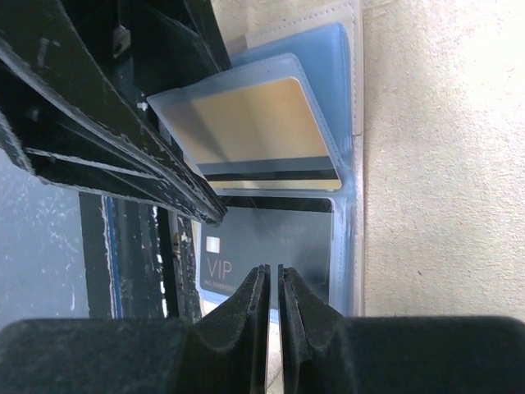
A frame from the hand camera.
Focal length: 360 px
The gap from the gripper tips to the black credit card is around 0.04 metres.
